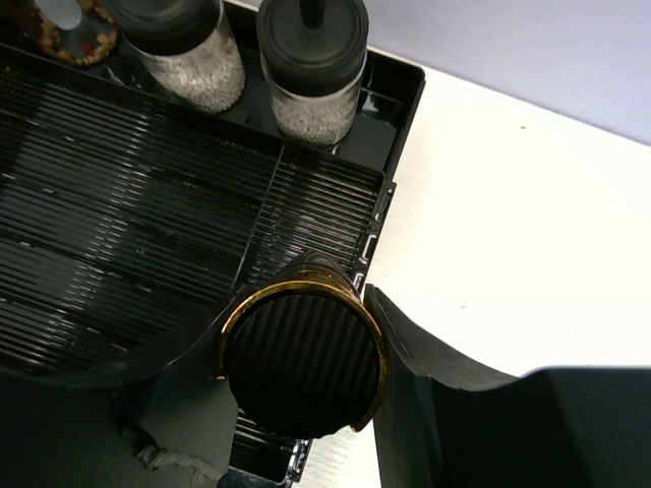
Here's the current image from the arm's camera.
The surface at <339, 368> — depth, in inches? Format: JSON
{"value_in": 2.9}
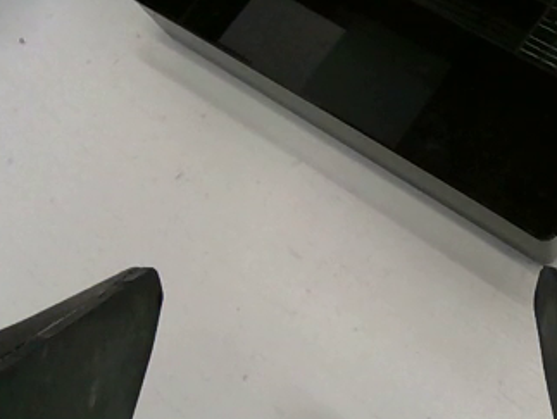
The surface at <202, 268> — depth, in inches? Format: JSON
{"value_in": 17.3}
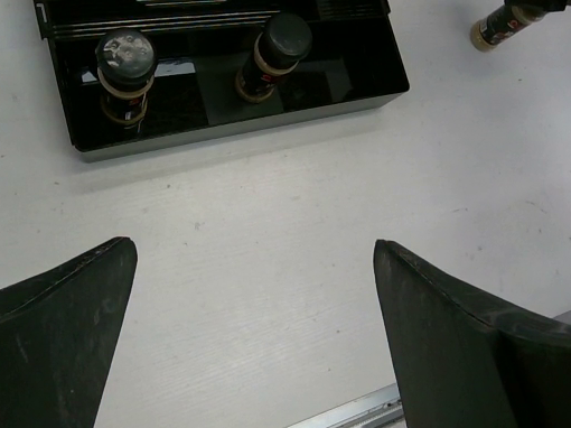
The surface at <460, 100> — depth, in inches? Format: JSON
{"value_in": 21.1}
